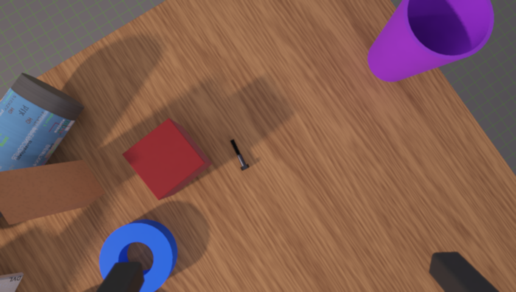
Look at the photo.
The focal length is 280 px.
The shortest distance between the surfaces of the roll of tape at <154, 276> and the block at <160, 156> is 3.0 cm.
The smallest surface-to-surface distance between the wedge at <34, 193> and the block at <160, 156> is 5.0 cm.
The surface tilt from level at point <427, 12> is 83°.
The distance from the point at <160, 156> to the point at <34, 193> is 9.7 cm.
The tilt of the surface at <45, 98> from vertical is 58°.
